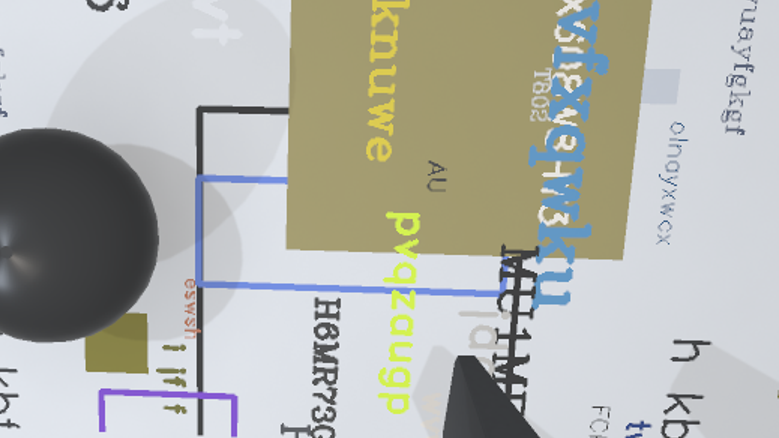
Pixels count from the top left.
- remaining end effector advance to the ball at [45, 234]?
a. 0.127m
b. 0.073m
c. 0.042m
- b. 0.073m
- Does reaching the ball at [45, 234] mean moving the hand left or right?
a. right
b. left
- b. left
